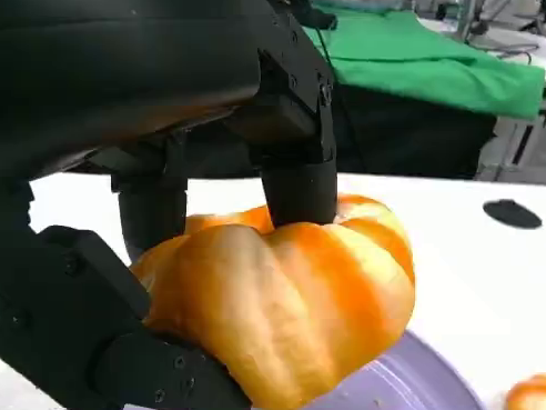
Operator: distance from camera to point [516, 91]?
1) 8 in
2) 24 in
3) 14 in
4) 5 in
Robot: 2
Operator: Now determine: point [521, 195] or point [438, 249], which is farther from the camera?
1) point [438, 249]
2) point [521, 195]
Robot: 2
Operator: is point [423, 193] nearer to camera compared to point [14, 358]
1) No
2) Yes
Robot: 1
